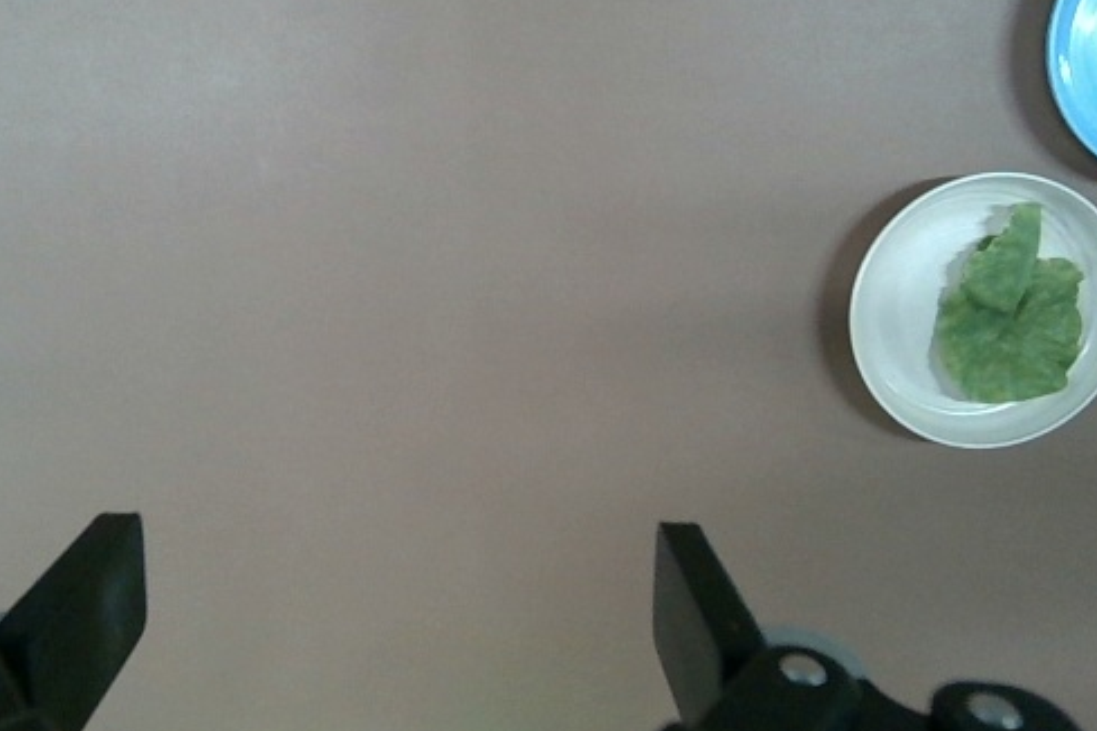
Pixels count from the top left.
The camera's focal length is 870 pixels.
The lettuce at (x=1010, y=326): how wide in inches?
3.6 inches

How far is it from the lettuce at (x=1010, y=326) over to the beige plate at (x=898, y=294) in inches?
3.2 inches

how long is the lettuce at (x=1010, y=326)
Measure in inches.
5.3 inches

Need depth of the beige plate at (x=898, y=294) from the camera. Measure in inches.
24.3 inches

